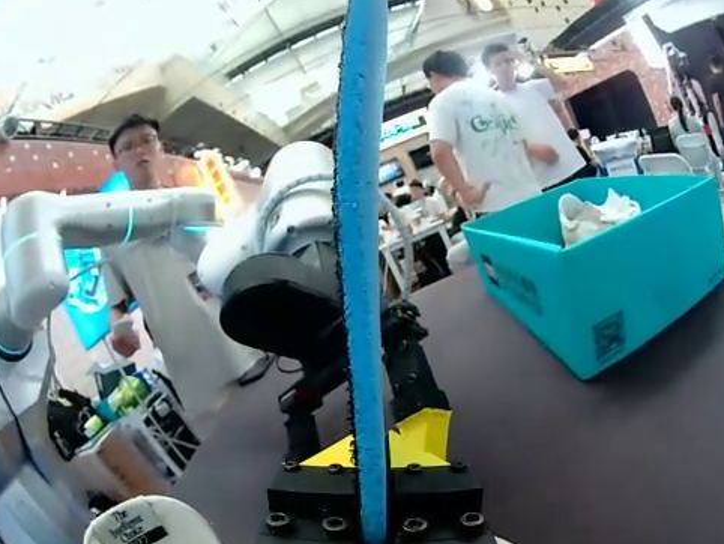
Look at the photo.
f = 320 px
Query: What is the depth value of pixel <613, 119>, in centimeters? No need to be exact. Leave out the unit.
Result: 402
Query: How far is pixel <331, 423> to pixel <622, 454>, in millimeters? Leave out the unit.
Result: 367
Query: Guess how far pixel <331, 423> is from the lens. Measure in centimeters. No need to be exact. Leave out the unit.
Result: 41
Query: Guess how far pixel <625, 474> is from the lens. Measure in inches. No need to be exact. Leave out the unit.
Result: 5
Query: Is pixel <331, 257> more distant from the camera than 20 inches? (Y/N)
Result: N
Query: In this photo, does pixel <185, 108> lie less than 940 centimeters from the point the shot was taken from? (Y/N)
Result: Y
